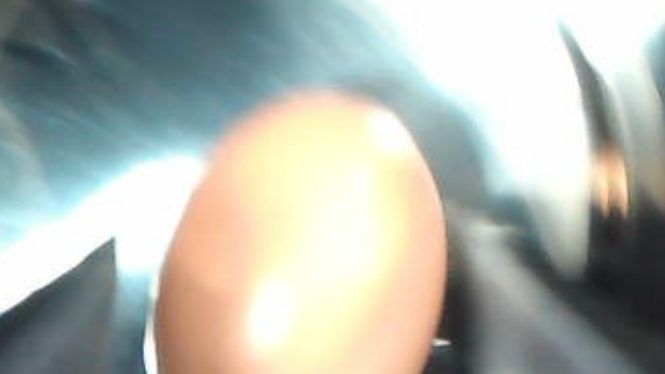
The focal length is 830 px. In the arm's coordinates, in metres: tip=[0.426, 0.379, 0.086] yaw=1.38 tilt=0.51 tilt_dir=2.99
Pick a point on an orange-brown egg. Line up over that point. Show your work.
Orange-brown egg: at (301, 290)
Spot straight below the gripper: (314, 244)
Error right in the picture ~ -0.002 m
Error up in the picture ~ -0.006 m
Picture right, in the arm's axes = (cos(yaw), sin(yaw)) = (cos(1.38), sin(1.38)) = (0.190, 0.982)
Picture up, in the arm's axes = (-sin(yaw), cos(yaw)) = (-0.982, 0.190)
Move = error right * picture right + error up * picture up = -0.002 * (0.190, 0.982) + (-0.006) * (-0.982, 0.190) = (0.006, -0.003) m
Target = tip + move = (0.426, 0.379) + (0.006, -0.003) = (0.432, 0.376) m
Distance to move = sqrt(0.006**2 + (-0.003)**2) = 0.007 m
Lined up before moving (within 0.02 m)? 0.007 < 0.02, so yes
